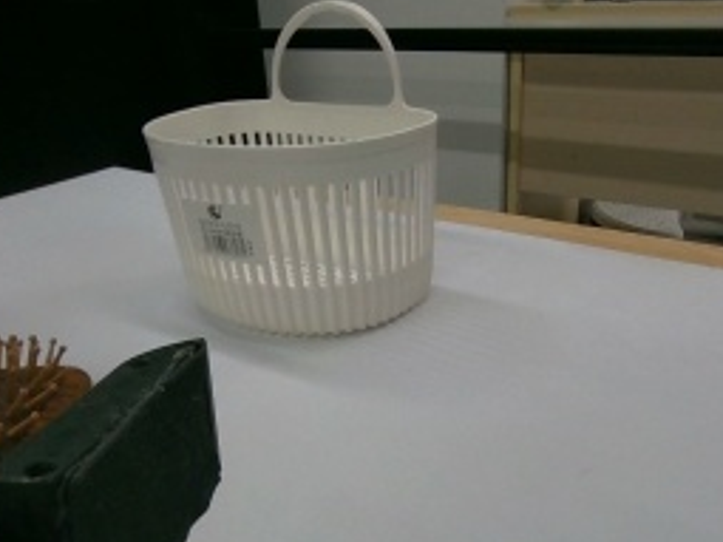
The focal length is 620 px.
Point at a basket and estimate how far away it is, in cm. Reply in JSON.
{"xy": [296, 180], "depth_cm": 27.7}
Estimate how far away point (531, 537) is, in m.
0.202
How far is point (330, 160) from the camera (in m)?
0.275
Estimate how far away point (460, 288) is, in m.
0.372
